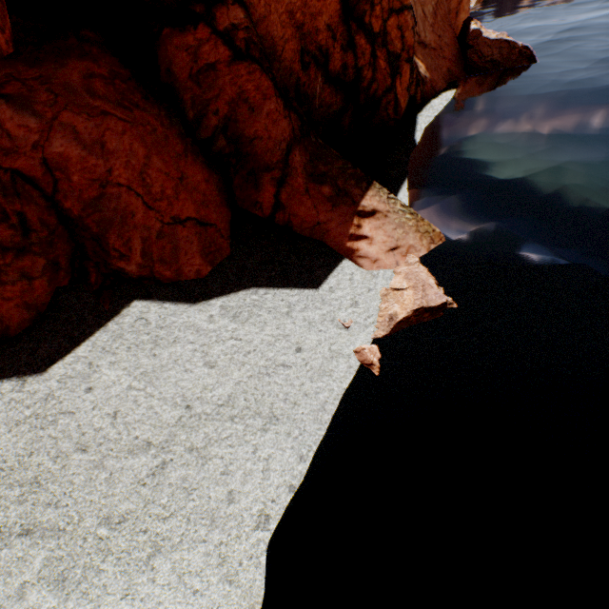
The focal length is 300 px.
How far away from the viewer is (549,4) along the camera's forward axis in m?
34.6

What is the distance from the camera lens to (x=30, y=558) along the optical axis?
5.54m

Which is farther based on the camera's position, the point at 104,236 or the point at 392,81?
the point at 392,81

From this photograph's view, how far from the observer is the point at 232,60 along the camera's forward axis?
1031 cm

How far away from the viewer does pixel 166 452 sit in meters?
6.62

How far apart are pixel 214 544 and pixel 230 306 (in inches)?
211

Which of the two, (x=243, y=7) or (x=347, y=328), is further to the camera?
(x=243, y=7)

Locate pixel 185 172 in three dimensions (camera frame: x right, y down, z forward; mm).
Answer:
(-3787, -4179, 9656)

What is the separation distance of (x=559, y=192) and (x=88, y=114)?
16.3 metres

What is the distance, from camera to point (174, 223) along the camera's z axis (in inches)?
356

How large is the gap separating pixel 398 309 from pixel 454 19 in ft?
114

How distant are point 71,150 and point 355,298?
8875 mm

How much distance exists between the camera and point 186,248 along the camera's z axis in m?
9.00

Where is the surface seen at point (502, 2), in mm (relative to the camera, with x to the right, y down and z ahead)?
(25798, -39284, 39594)

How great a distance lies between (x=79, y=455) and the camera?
6422mm

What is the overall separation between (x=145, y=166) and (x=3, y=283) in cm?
463

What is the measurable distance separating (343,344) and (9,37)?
1283cm

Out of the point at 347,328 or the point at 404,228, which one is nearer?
the point at 347,328

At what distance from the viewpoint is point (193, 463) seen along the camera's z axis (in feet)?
21.6

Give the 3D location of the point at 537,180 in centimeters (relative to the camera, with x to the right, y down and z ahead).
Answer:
(967, -516, 1266)

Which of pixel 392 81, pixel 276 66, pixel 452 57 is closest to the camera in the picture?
pixel 276 66

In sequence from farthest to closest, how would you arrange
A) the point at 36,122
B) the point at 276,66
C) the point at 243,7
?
the point at 276,66
the point at 243,7
the point at 36,122

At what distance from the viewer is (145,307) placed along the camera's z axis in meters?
8.23
